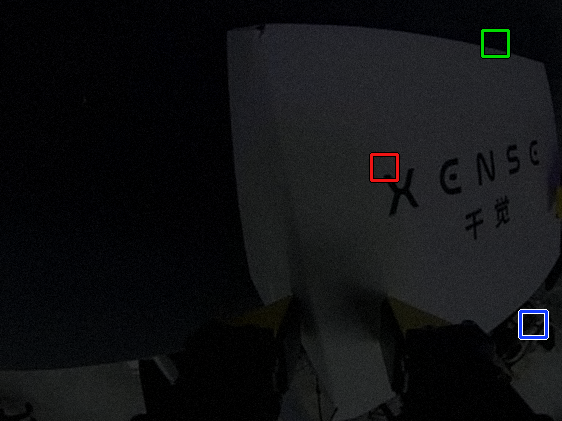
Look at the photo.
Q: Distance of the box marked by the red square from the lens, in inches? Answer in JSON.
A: {"result_in": 4.3}
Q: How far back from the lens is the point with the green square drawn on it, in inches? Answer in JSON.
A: {"result_in": 6.3}
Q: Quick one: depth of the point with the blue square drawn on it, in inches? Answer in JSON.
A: {"result_in": 54.9}
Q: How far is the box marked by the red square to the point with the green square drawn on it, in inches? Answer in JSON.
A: {"result_in": 6.5}
